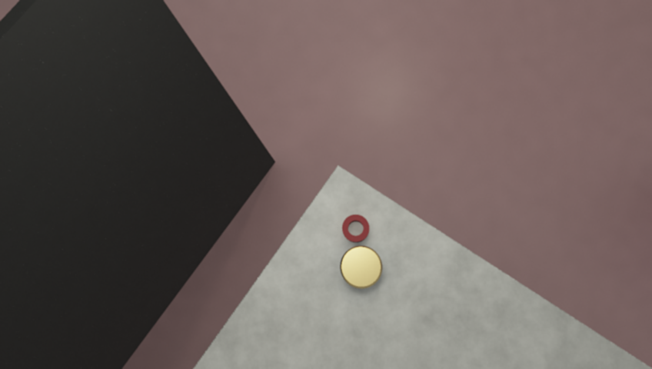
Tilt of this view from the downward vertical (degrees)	15
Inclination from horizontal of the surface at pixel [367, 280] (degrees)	1
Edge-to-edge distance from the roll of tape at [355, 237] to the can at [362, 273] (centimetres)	1
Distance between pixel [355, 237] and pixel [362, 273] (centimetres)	7
